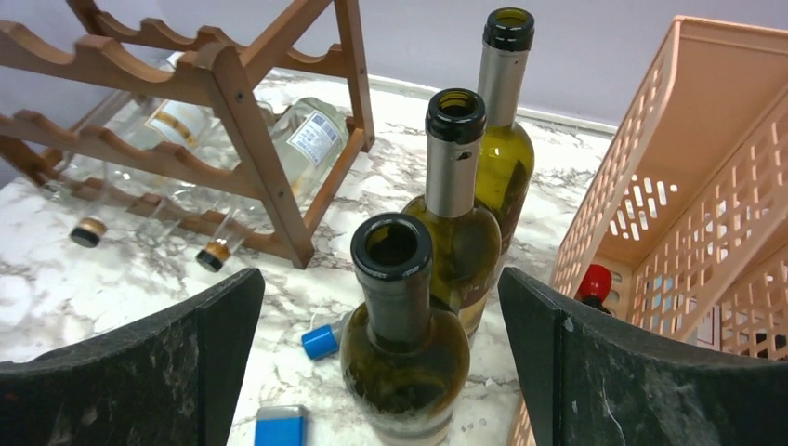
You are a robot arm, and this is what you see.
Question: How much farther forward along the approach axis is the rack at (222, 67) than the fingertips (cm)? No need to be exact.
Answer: 18 centimeters

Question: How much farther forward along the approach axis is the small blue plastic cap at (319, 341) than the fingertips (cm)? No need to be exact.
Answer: 9 centimeters

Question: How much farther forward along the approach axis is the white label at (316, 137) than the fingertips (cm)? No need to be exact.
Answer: 33 centimeters

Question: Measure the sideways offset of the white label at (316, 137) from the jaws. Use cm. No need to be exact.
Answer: 9 centimeters left

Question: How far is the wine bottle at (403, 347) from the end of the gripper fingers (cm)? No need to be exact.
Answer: 5 centimeters

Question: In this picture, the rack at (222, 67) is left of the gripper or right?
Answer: Left

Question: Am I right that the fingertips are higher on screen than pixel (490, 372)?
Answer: Yes

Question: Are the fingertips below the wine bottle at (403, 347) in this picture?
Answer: No

